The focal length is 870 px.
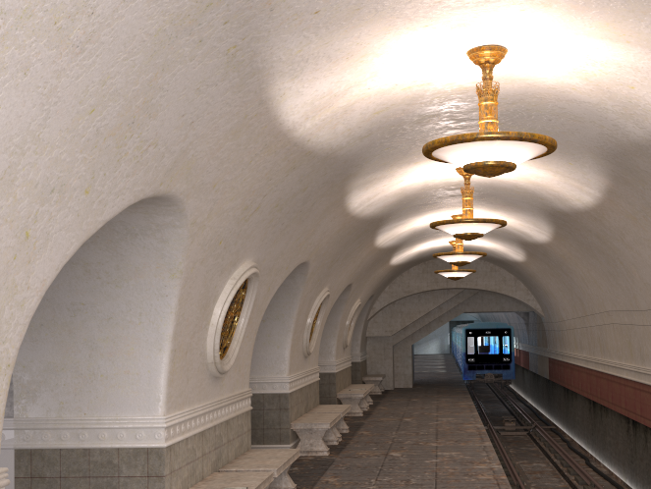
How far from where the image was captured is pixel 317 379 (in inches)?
638

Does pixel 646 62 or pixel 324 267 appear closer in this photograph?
pixel 646 62

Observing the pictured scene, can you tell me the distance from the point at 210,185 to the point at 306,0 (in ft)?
6.54

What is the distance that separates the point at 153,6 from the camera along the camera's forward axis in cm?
408

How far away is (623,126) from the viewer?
781 cm

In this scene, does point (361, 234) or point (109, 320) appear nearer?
point (109, 320)

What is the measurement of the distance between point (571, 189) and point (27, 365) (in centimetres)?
702

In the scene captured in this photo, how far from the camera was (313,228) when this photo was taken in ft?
35.3

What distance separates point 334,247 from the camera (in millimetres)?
13046

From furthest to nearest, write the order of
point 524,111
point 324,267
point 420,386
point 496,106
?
point 420,386, point 324,267, point 524,111, point 496,106

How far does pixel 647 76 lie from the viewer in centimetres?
642

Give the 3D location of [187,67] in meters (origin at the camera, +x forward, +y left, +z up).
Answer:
(4.81, 0.74, 0.95)

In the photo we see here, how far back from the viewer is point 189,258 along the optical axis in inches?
279

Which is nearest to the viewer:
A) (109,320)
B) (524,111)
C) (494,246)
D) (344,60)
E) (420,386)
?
(344,60)

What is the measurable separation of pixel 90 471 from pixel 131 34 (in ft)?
14.6

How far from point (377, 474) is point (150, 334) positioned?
5052 millimetres

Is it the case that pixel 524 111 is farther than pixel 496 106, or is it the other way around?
pixel 524 111

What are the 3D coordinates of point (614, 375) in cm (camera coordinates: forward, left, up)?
(1594, -543, -246)

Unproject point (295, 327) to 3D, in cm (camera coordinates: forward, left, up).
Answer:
(1333, 46, -127)

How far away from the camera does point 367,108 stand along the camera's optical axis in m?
7.50

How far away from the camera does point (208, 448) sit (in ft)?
28.4

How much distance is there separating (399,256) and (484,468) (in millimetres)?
9606

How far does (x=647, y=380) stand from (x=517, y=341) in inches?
895
